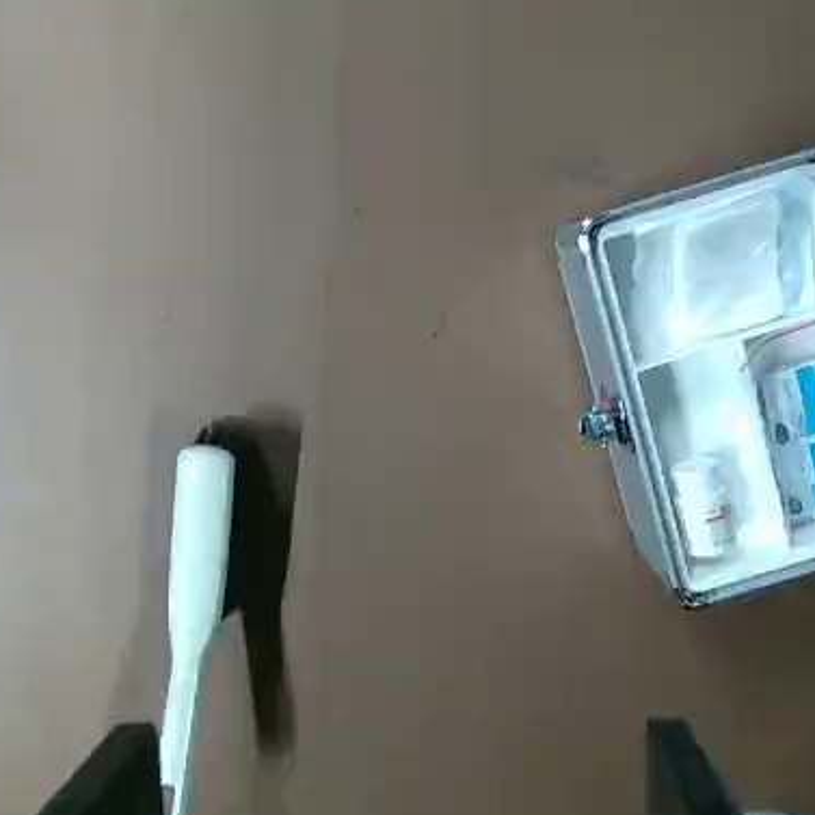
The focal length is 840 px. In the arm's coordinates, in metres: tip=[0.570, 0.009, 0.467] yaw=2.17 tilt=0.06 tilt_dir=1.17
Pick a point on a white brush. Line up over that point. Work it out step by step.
White brush: at (202, 519)
Where the gripper would land: (426, 405)
Offset right in the image ≈ -0.151 m
Offset up in the image ≈ -0.069 m
Image right, in the arm's axes = (cos(yaw), sin(yaw)) = (cos(2.17), sin(2.17)) = (-0.564, 0.826)
Image up, in the arm's axes = (-sin(yaw), cos(yaw)) = (-0.826, -0.564)
Move = offset right × image right + offset up × image up = -0.151 × (-0.564, 0.826) + (-0.069) × (-0.826, -0.564) = (0.142, -0.086) m
Goal = tip + move = (0.570, 0.009) + (0.142, -0.086) = (0.712, -0.077) m
Length of the move = √(0.142² + (-0.086)²) = 0.166 m
Lined up before moving (within 0.02 m)? 0.166 ≥ 0.02, so no
